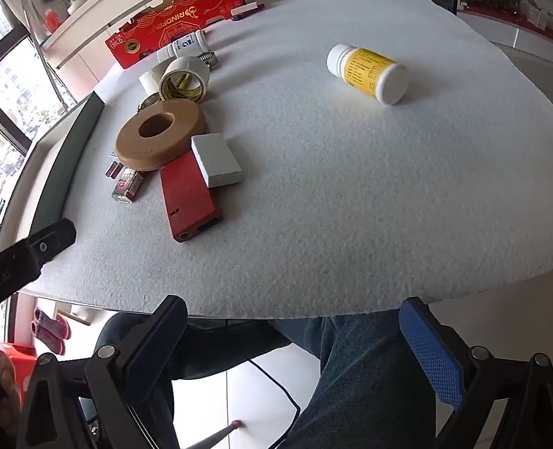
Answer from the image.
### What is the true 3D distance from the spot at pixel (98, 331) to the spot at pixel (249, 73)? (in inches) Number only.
40.1

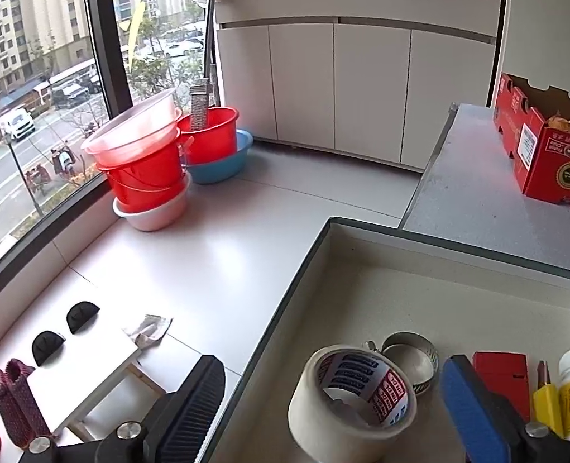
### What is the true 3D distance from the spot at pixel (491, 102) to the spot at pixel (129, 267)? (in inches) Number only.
52.6

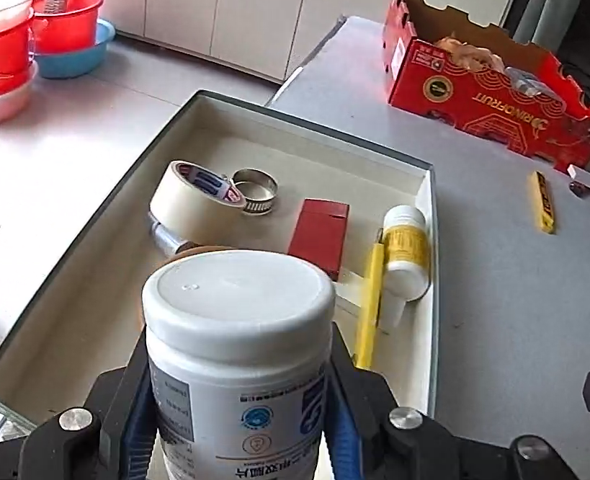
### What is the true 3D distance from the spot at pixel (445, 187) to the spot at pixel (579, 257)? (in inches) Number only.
6.5

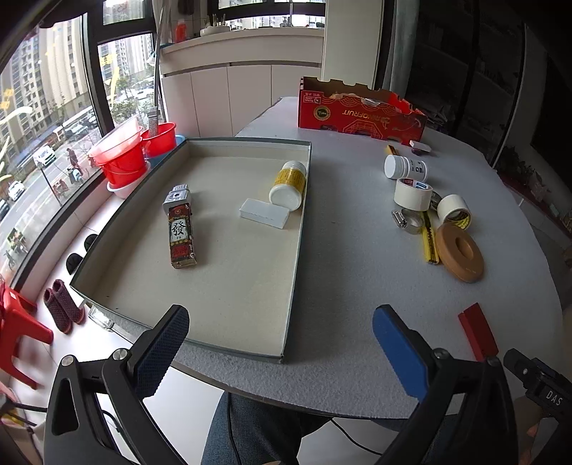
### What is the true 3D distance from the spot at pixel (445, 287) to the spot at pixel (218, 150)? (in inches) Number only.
14.4

